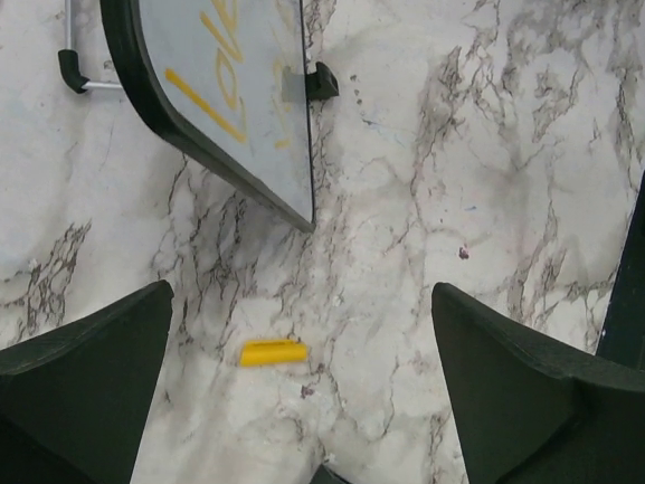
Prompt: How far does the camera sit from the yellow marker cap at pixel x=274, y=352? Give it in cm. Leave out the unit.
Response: 27.2

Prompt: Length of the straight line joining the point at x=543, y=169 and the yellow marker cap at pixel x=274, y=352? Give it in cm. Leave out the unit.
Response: 26.4

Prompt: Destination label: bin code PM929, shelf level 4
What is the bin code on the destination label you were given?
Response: PM929

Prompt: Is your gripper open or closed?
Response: Open

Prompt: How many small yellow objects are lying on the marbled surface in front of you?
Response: There is one small yellow object on the surface.

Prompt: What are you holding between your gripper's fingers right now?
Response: Nothing

